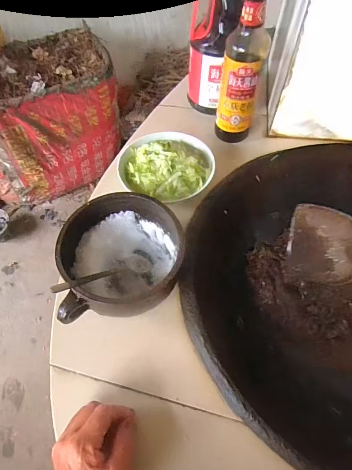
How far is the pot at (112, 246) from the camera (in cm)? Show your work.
Edge pixels: (54, 255), (183, 255)
Physical span ≈ 17.5 cm
Apparent span = 183 - 54 = 129 px
Focal length ≈ 330 px
Depth = focal length * physical span / apparent span = 330 * 17.5 / 129 = 44.8 cm
